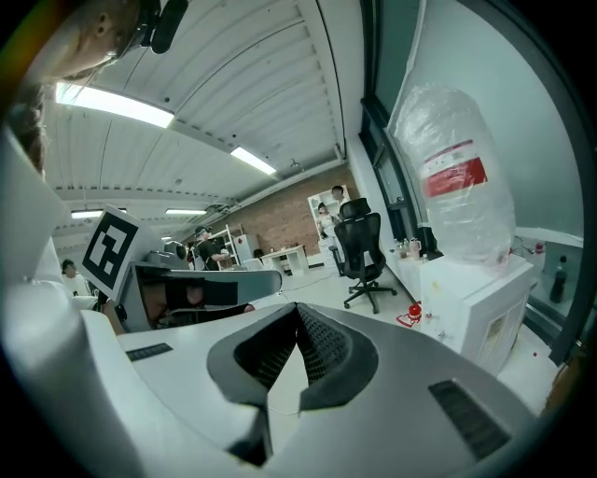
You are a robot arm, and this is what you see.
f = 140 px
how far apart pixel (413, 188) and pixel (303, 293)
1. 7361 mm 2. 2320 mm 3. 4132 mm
2
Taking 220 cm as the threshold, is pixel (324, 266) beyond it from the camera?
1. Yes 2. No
1
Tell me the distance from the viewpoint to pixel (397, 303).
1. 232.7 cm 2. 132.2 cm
2
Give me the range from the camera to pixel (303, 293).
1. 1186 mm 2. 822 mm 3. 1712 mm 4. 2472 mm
4
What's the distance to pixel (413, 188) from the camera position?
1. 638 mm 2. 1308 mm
2
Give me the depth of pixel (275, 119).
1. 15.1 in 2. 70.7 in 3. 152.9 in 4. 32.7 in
2
